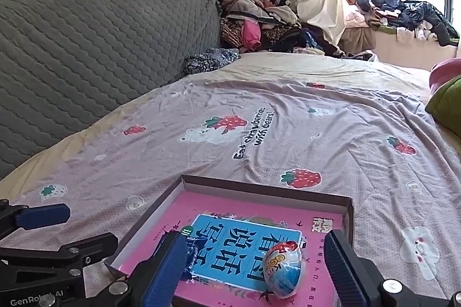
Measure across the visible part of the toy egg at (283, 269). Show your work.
Physical span ≈ 4.5 cm
Edges: (263, 274), (304, 266)
Apparent span = sqrt((304 - 263)^2 + (274 - 266)^2) = 42 px
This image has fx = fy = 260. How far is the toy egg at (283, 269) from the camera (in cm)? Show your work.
Distance from the camera = focal length * physical span / apparent span = 260 * 4.5 / 42 = 27.9 cm
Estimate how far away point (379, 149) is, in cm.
54.6
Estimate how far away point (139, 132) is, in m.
0.67
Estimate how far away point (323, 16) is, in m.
2.05
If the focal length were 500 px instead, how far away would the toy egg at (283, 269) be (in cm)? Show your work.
Distance from the camera = focal length * physical span / apparent span = 500 * 4.5 / 42 = 53.6 cm
